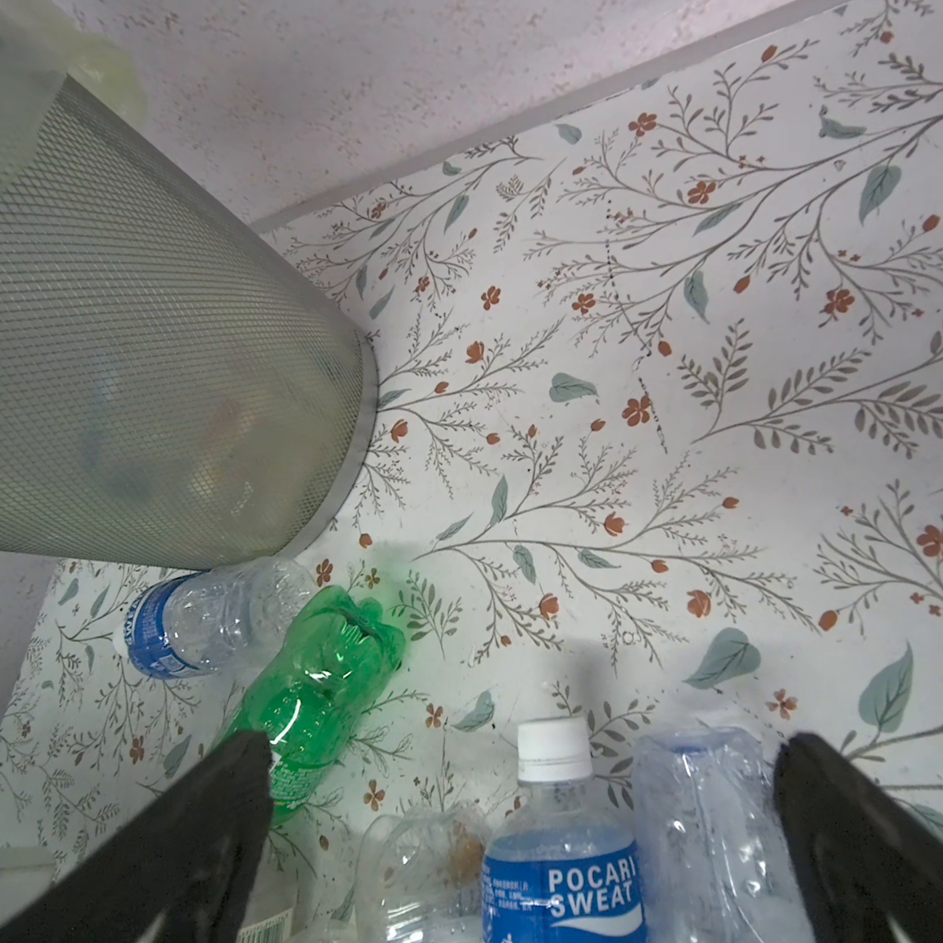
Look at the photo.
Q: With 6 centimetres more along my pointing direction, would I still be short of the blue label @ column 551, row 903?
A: No.
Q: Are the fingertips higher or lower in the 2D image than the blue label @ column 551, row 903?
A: In the 2D image, the fingertips appear higher than the blue label @ column 551, row 903.
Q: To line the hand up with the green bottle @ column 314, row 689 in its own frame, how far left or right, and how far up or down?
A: To center the green bottle @ column 314, row 689 on the tool axis, the gripper moves 11.7 centimetres to the left and 14.2 centimetres down.
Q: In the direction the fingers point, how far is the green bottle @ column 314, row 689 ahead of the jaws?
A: I'd say 14.3 centimetres.
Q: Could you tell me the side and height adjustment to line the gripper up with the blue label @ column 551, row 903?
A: Go 0.8 centimetres to the right and 12.3 centimetres down.
